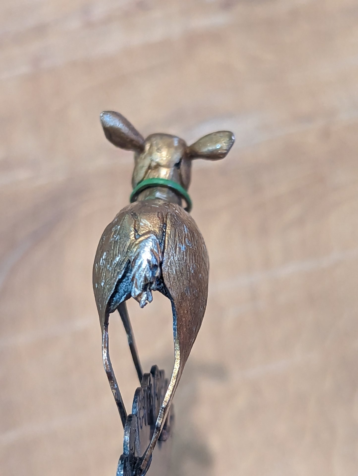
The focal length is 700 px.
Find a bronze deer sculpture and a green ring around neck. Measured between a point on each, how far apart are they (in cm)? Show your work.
Bronze deer sculpture: at (156, 245), depth ≈ 11.1 cm
Green ring around neck: at (162, 183), depth ≈ 13.1 cm
Difference in the image plane ≈ 1.1 cm
Depth difference = 13.1 − 11.1 = 2.0 cm
Distance = √(difference in the image plane² + depth difference²) = √(1.1² + 2.0²) = 2.3 cm
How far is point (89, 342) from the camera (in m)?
0.17
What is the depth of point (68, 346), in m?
0.17
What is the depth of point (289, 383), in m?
0.17
